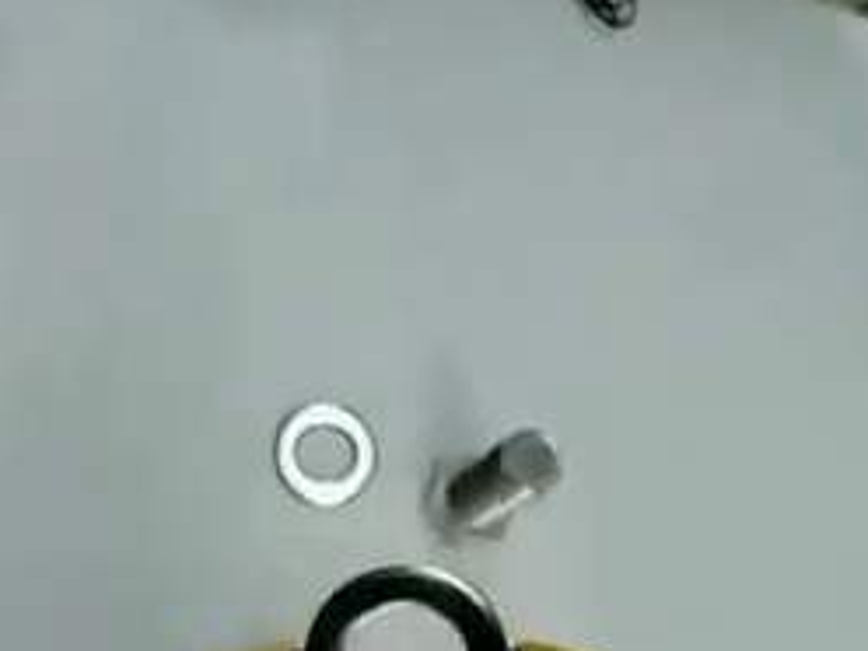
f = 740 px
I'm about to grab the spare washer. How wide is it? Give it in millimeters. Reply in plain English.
The real-world width of the spare washer is close to 37 mm.
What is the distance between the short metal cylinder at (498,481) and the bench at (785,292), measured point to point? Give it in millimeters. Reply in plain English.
The distance separating the short metal cylinder and the bench is roughly 220 mm.
